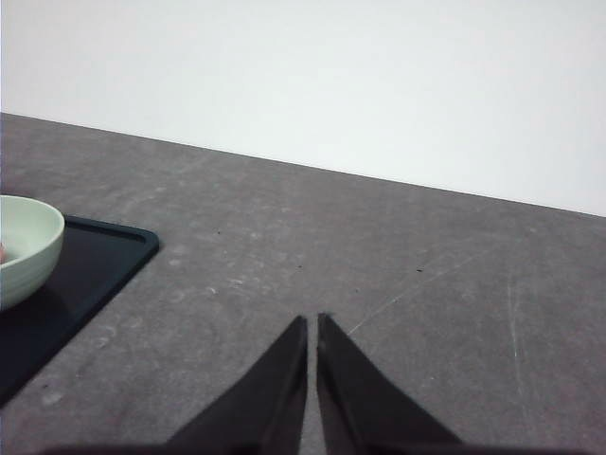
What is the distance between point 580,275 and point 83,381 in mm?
522

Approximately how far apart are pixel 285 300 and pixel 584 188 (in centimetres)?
58.2

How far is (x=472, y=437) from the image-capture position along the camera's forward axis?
0.281 meters

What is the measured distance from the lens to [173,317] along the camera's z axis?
34.7cm

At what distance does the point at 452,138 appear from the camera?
69.9cm

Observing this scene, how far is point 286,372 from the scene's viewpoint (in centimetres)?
9.0

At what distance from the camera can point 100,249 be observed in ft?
1.352

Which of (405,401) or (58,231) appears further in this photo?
(58,231)

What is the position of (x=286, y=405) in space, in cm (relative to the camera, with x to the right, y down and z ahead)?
(-0.5, 3.3, 8.0)

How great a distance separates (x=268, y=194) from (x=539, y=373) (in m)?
0.391

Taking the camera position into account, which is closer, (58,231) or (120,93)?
(58,231)

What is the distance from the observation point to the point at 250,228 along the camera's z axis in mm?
502

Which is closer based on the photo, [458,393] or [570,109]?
[458,393]

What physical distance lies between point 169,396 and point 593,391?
31.7 cm

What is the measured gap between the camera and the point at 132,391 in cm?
27.8

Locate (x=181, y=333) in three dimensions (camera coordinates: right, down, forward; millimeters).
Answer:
(-100, 82, 331)

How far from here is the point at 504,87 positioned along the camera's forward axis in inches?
25.85
